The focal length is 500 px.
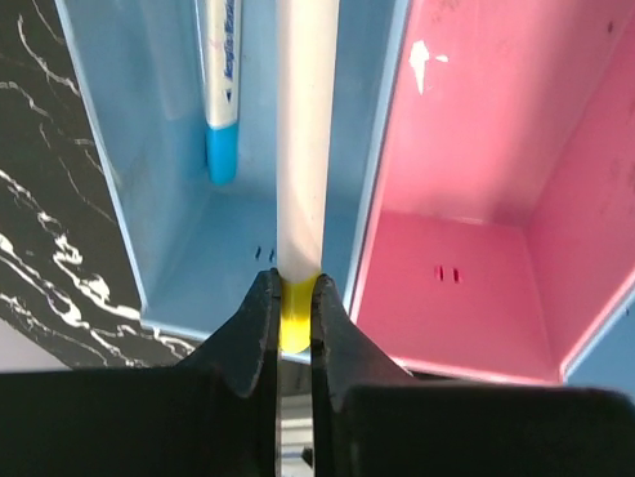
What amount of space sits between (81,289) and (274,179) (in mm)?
173

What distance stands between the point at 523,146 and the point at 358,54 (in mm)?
73

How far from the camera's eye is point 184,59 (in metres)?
0.17

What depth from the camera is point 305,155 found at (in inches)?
4.35

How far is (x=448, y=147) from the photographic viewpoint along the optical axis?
196 mm

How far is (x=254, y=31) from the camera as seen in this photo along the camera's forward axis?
174 mm

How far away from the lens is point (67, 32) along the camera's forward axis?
10.7cm

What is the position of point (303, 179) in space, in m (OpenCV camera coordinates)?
(-0.003, -0.013, 0.114)

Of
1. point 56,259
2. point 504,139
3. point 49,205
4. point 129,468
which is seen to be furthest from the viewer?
point 56,259

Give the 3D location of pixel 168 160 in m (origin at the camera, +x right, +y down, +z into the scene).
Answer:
(-0.053, -0.027, 0.174)

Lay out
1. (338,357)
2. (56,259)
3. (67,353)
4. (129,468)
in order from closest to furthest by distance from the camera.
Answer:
(129,468) < (338,357) < (56,259) < (67,353)

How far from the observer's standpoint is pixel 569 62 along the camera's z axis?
16.6cm

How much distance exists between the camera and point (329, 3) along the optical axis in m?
0.09

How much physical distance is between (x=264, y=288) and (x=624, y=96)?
12.2cm

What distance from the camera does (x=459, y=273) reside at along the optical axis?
20.2 centimetres

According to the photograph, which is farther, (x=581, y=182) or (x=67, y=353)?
(x=67, y=353)

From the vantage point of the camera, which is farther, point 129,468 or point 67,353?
point 67,353

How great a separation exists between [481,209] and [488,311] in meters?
0.05

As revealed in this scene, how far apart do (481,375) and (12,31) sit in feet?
0.71

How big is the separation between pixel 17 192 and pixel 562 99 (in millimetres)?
257

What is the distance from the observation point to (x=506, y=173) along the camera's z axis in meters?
0.20

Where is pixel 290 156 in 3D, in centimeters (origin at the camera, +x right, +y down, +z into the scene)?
(-0.6, -1.8, 11.2)
